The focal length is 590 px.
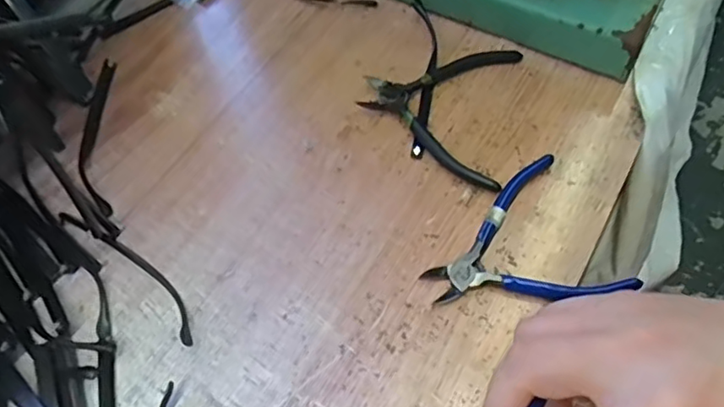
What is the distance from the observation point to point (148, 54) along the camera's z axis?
0.480 meters

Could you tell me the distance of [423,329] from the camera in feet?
1.152

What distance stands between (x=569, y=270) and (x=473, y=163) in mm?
96

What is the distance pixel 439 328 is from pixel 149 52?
0.317 metres

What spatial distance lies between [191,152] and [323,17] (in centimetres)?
15.5

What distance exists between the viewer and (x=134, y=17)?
502 mm

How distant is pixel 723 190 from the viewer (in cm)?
120.4

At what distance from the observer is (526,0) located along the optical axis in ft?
1.375

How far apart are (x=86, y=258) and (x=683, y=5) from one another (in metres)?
0.480

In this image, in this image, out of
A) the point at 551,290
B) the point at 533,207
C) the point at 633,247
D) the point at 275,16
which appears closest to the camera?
the point at 551,290

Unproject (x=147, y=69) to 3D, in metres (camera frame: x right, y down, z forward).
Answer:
(-0.167, -0.106, 0.472)

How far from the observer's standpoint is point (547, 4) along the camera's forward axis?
1.359 ft

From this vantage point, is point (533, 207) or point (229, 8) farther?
point (229, 8)

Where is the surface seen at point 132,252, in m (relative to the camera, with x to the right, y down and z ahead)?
(-0.144, 0.030, 0.390)

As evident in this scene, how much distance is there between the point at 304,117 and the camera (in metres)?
0.439

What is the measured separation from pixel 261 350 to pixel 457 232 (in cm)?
13.9

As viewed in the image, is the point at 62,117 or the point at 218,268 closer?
the point at 218,268

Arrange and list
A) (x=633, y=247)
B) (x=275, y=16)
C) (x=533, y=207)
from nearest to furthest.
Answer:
1. (x=533, y=207)
2. (x=633, y=247)
3. (x=275, y=16)

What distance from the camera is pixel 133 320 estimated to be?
372mm

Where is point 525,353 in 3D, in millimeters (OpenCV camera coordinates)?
(60, 54, 214)

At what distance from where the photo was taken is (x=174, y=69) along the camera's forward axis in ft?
1.545

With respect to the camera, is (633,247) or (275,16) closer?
(633,247)

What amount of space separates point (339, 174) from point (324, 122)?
4.8cm
